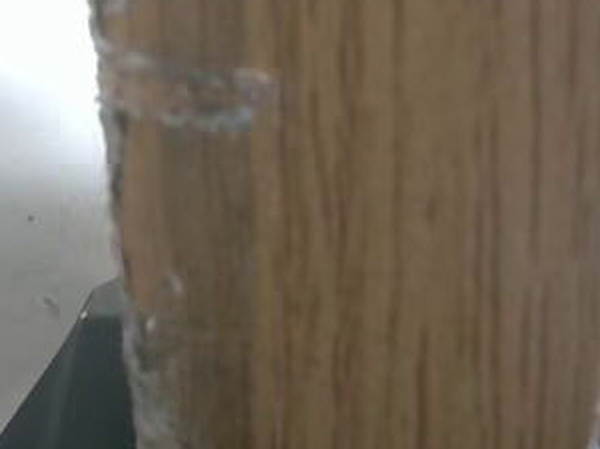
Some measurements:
Checking: how far is the spot at pixel <92, 398> from my camera right now?
68 millimetres

how far is it the spot at pixel <110, 430> to the spot at pixel <40, 422>
7 millimetres

Can you estimate how far the spot at pixel <92, 398> is from the spot at pixel <0, 446>?
9 millimetres

what is distance of the spot at pixel <40, 422> to the camera
66 millimetres

Estimate depth: the spot at pixel <110, 430>.
65 millimetres

Find the depth of the spot at pixel <78, 370>.
70 millimetres

